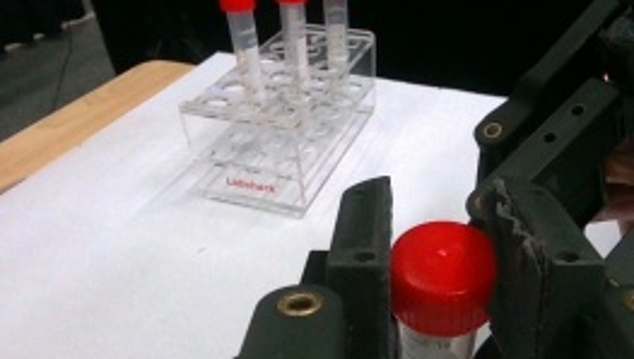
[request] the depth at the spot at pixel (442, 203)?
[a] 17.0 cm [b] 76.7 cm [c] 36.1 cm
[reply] [c] 36.1 cm
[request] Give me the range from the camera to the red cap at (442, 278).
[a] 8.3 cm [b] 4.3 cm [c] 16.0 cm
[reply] [a] 8.3 cm
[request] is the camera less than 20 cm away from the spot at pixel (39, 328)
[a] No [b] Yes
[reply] [a] No
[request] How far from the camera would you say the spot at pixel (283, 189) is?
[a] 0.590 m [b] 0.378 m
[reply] [b] 0.378 m
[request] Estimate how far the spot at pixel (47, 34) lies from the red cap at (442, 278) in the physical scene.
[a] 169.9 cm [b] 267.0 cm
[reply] [b] 267.0 cm
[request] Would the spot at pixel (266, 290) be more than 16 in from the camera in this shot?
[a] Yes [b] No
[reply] [b] No
